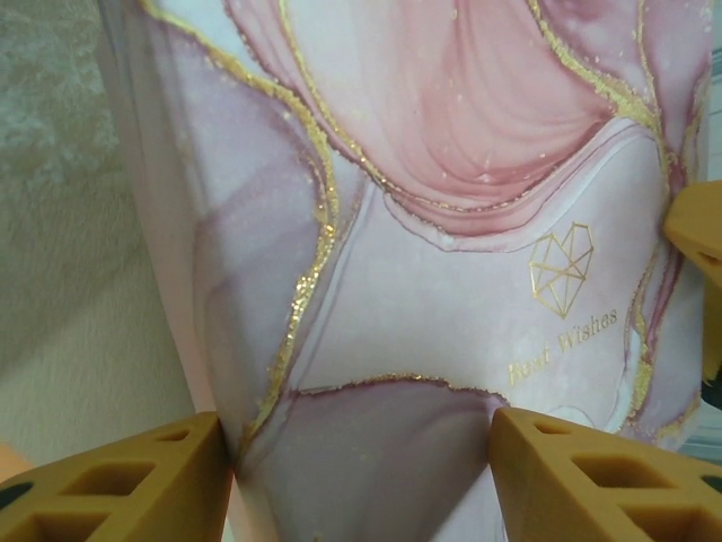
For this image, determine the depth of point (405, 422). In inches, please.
~3.3 inches
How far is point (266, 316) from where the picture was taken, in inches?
~2.7 inches
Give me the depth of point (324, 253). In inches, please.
~2.8 inches
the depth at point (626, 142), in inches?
~4.3 inches
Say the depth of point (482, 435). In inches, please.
~3.7 inches
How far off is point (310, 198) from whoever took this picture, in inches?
~2.8 inches
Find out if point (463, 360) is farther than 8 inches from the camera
No
